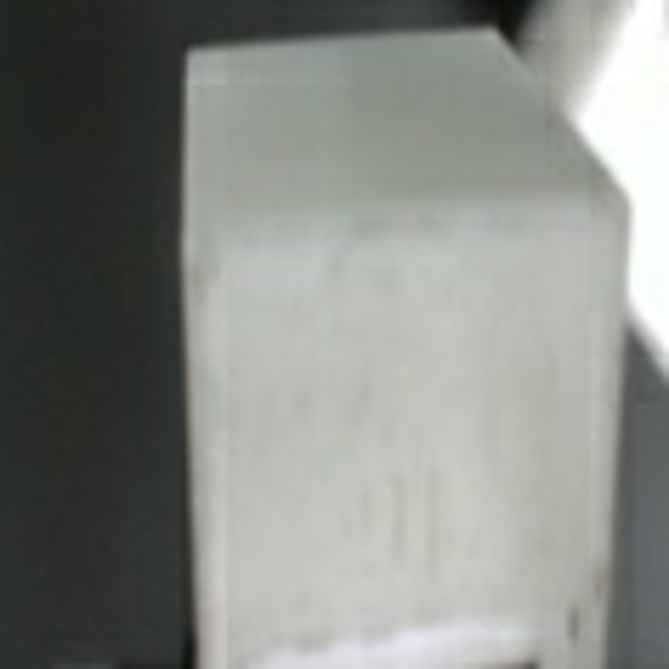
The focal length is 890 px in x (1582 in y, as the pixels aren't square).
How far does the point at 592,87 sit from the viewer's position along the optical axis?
0.139 m

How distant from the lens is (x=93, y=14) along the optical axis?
0.516ft

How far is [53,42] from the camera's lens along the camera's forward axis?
0.518 feet

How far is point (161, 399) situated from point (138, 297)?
0.012 metres

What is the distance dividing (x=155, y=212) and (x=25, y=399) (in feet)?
0.109

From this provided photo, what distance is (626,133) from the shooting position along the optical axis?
0.140 metres

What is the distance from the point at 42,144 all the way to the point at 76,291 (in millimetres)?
17

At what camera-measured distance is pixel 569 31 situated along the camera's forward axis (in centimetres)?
14.9

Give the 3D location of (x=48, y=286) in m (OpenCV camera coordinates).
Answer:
(-0.054, -0.005, 0.167)

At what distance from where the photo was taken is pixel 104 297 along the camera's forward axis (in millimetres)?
168

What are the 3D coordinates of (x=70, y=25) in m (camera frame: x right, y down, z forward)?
(-0.047, -0.031, 0.158)

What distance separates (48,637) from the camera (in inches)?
7.18

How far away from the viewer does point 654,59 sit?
0.453 feet

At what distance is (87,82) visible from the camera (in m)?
0.160

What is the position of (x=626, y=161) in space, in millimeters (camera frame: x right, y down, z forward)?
(46, -15, 141)
